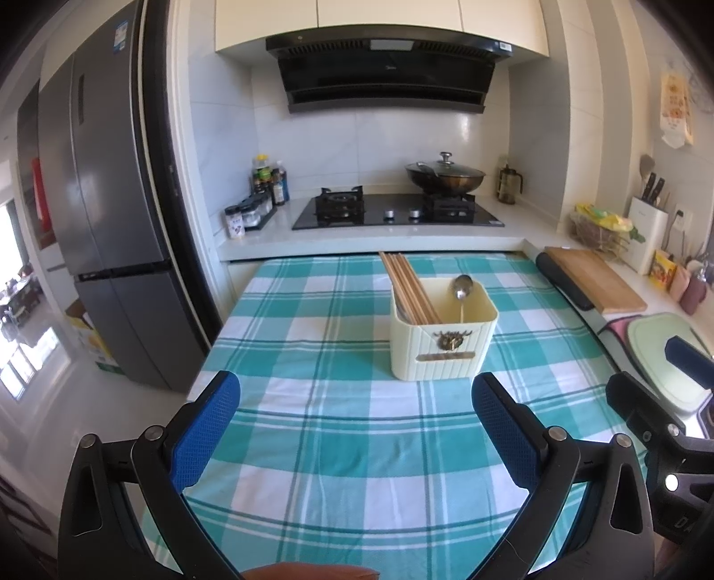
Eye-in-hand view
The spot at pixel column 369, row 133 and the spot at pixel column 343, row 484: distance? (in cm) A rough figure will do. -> 130 centimetres.
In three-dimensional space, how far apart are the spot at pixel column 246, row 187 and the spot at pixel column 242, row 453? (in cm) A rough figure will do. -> 104 centimetres.
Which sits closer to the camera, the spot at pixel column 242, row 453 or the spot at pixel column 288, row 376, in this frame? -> The spot at pixel column 242, row 453.
